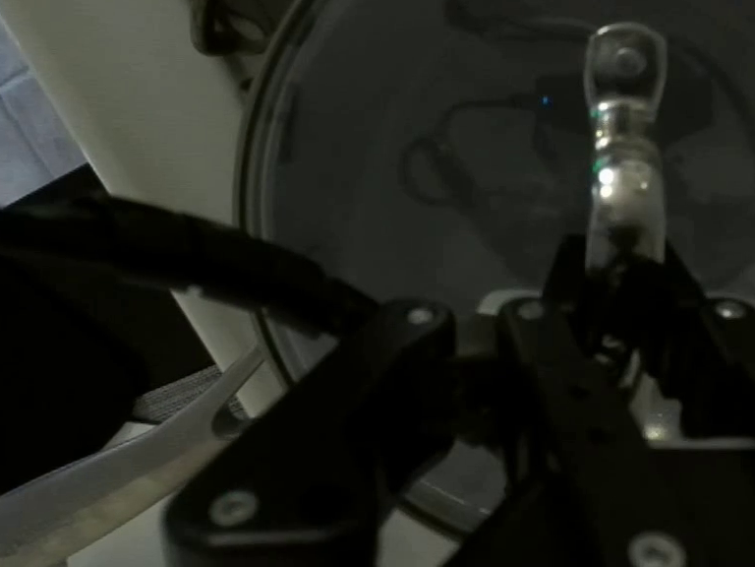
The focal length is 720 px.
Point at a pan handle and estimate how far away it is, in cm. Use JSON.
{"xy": [91, 484], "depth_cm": 21.0}
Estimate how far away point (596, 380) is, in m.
0.10
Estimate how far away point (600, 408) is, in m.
0.09
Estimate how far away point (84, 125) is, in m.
0.30
